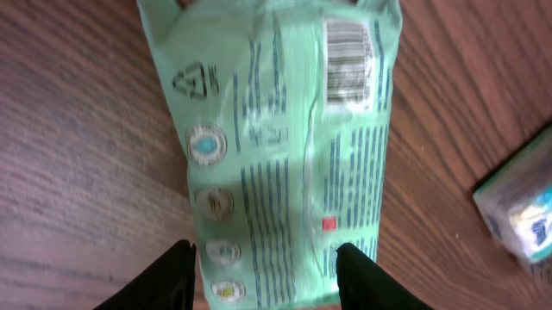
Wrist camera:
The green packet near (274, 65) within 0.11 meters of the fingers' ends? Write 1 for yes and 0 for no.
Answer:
1
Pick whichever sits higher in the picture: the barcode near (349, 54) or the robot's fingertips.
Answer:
the barcode near (349, 54)
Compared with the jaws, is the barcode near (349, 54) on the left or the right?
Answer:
right
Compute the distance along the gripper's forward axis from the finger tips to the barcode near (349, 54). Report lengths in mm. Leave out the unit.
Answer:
15
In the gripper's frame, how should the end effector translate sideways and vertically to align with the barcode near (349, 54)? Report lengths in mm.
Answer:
right 22; up 64
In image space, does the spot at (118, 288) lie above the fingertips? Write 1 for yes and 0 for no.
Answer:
0
